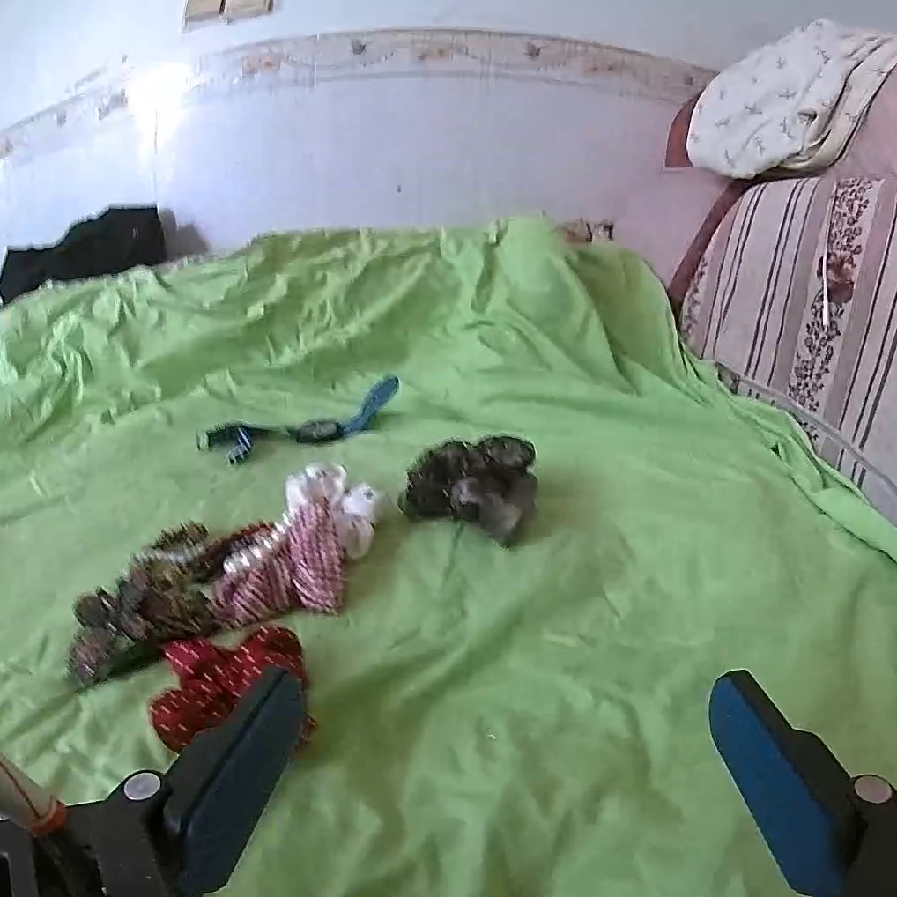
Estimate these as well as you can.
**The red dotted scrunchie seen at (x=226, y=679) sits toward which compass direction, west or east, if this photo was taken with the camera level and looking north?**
West

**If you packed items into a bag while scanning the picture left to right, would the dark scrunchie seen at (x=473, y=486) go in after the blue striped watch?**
Yes

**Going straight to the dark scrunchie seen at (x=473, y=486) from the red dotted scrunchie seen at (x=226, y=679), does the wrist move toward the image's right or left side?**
Right

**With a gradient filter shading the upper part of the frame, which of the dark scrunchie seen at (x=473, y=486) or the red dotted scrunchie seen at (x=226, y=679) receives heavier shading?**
The dark scrunchie

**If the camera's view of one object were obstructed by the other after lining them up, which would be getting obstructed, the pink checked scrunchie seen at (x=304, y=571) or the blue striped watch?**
The blue striped watch

